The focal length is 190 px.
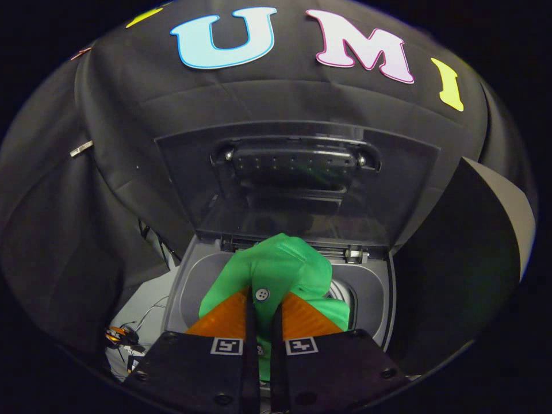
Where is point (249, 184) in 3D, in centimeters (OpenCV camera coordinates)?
(-3.1, -3.1, 21.8)

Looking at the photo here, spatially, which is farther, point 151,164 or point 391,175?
point 151,164

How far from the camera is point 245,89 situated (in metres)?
0.387

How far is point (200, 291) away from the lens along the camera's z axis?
0.819 feet

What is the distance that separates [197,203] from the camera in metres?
0.251

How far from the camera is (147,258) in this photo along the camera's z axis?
833mm

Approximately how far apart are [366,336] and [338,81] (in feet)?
1.778

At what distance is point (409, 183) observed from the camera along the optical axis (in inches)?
7.67

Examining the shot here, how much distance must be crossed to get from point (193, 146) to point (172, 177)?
0.067 meters

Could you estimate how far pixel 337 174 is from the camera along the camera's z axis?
0.644 ft

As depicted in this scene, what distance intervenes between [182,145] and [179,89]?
0.375 m

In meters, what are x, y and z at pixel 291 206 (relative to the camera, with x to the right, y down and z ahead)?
(0.019, -0.001, 0.239)

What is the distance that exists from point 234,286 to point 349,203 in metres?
0.174

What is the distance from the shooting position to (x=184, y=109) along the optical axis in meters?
0.417

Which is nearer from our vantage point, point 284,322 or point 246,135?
point 284,322

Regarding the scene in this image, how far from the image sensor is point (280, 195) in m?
0.227

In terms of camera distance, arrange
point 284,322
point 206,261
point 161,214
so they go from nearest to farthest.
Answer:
point 284,322
point 206,261
point 161,214

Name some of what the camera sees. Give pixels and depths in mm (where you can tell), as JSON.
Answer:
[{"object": "washing machine", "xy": [192, 282], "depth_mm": 251}, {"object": "green garment", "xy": [275, 271]}, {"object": "white button", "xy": [261, 294], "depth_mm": 119}]
